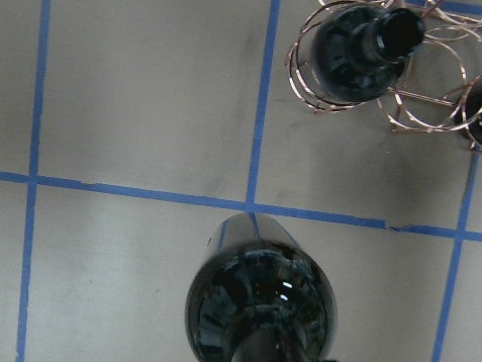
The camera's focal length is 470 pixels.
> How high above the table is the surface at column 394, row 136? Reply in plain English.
The surface at column 394, row 136 is 0mm above the table.
